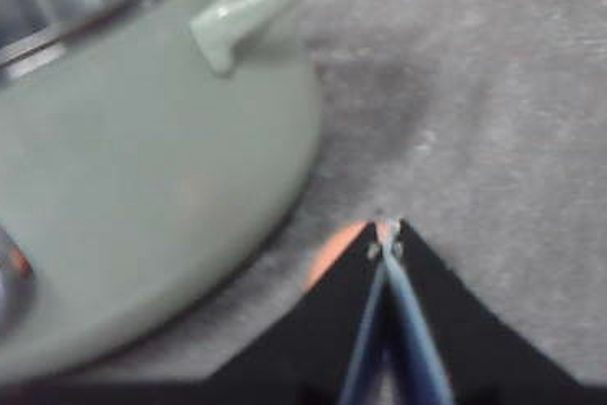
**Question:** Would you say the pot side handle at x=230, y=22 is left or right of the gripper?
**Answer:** Left.

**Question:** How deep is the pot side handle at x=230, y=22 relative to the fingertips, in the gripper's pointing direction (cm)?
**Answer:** Approx. 15.4 cm.

